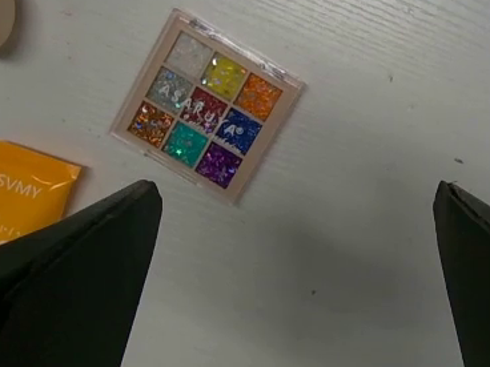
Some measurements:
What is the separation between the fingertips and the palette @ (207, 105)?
Looks like 0.12 m.
